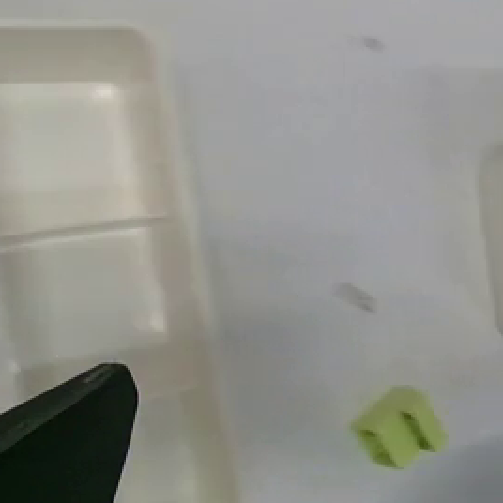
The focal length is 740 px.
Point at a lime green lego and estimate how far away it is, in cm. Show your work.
Location: (398, 426)
Edges: (379, 399), (417, 455)
Apparent span = sqrt((417 - 379)^2 + (455 - 399)^2) = 68 px
Actual span: about 4.1 cm
Distance = focal length * actual span / apparent span = 740 * 4.1 / 68 = 44.6 cm
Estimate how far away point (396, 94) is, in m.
0.492
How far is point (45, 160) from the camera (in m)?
0.375
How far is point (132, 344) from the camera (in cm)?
39.2
